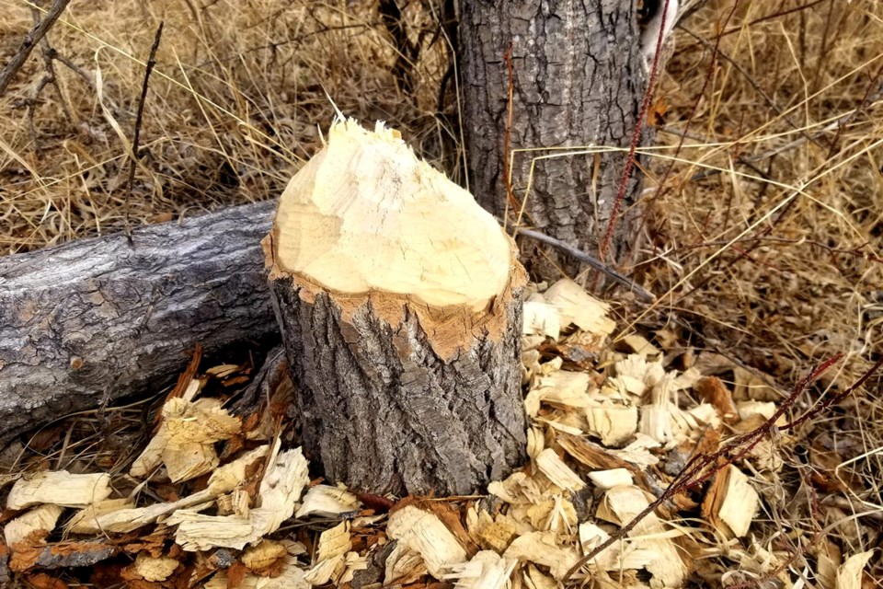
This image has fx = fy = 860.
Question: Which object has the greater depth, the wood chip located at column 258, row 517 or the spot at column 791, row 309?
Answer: The spot at column 791, row 309

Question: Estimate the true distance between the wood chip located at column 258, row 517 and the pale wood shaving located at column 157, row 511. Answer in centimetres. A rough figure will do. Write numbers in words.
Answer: Nine centimetres

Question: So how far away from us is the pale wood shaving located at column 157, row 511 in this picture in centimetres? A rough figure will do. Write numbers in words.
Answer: Seventy-three centimetres

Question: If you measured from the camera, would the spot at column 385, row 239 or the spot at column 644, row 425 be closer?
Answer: The spot at column 385, row 239

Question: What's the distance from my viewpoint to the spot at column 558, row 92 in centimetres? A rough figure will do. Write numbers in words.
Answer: Eighty-eight centimetres

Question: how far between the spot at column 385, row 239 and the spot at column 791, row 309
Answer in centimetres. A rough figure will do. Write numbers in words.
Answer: Sixty-three centimetres

